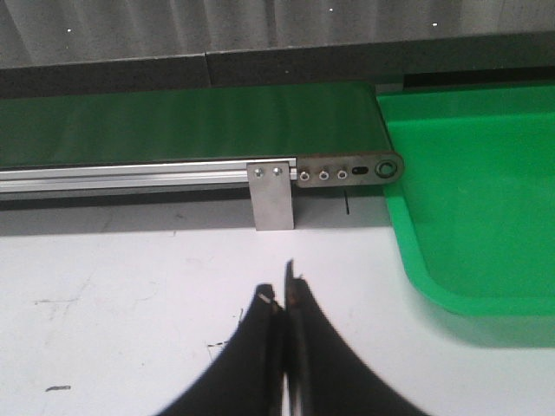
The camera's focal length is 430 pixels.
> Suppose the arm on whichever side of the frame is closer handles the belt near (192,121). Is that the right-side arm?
No.
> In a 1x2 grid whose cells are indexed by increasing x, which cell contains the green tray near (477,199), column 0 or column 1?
Column 1.
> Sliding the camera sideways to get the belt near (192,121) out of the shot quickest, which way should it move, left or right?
Right.
